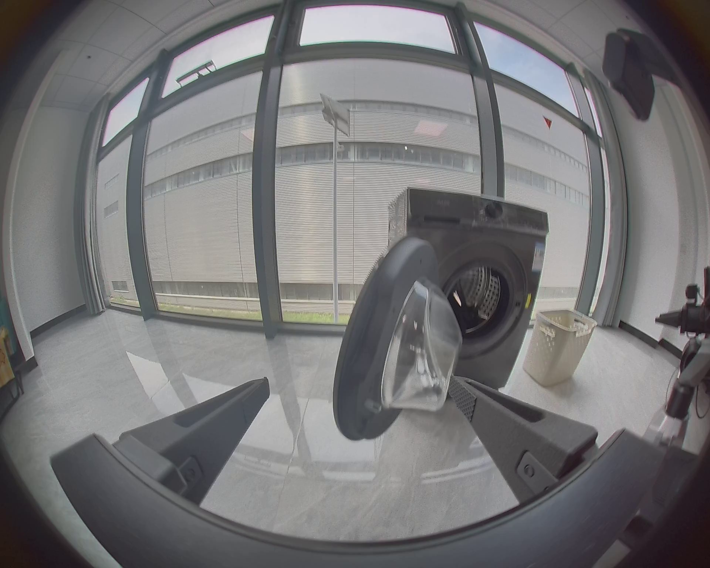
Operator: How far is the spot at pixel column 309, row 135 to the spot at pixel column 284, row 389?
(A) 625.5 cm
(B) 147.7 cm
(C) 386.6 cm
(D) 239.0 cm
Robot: (B)
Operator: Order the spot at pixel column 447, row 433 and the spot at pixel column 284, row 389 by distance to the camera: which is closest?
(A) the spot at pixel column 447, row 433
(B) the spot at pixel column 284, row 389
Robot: (A)
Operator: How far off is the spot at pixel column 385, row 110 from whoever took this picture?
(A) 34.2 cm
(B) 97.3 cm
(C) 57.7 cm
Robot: (B)
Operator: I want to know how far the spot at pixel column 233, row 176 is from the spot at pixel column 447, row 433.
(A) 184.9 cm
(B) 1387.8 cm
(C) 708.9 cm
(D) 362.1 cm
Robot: (A)
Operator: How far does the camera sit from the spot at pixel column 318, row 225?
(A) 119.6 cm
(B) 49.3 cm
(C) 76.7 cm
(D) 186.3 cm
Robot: (A)
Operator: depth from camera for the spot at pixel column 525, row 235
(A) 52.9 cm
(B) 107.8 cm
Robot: (A)
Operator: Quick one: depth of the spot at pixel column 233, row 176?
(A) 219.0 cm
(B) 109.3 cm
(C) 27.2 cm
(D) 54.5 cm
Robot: (B)
